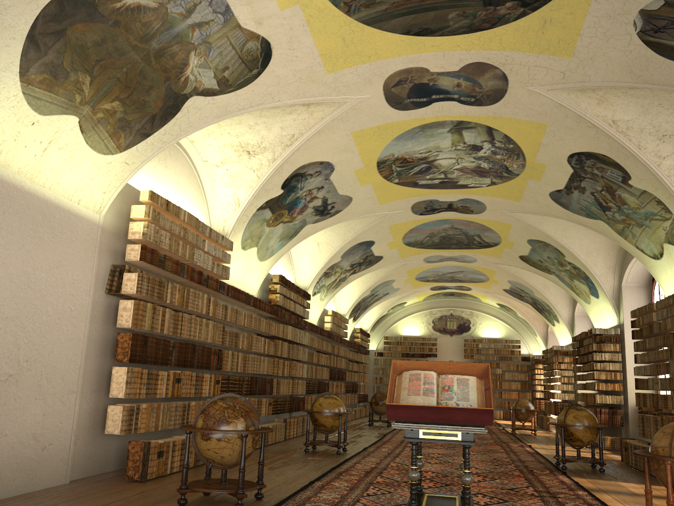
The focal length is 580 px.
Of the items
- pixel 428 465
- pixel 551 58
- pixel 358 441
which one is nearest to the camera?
pixel 551 58

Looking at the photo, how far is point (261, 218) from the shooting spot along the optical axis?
14885 millimetres

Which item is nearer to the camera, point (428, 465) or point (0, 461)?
point (0, 461)

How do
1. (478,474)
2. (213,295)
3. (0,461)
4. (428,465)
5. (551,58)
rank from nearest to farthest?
(0,461)
(551,58)
(478,474)
(428,465)
(213,295)

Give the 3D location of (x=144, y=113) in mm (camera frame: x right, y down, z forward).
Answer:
(-3052, -2392, 9251)

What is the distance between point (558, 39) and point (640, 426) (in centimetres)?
986

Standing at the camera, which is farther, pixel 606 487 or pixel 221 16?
pixel 606 487

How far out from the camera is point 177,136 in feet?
33.6

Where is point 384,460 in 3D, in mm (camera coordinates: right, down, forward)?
(1051, 4364, 13038)

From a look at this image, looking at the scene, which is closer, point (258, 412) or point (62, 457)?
point (62, 457)

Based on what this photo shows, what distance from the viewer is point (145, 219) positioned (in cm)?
1009

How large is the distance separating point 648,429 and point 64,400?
1267 cm

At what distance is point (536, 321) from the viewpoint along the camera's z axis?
113 feet

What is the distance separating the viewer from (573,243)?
1913 cm

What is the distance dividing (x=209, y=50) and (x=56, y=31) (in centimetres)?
240

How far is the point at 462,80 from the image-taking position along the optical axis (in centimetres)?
1127

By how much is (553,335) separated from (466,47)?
90.2 feet

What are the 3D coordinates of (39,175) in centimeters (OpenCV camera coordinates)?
(-414, -124, 813)

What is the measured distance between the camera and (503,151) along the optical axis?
14.3m

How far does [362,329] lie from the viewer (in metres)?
36.8

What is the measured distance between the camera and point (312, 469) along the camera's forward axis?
1136cm

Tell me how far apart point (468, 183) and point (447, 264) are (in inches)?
450

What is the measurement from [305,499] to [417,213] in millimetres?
12931
